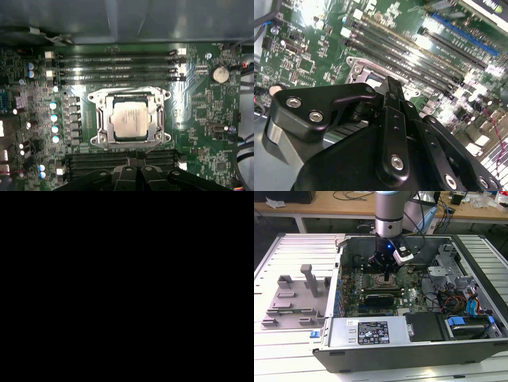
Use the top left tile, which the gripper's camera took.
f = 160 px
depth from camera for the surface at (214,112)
Around 0.205 m.

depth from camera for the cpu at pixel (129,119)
Around 0.192 m.

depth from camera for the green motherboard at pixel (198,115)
Around 0.204 m.

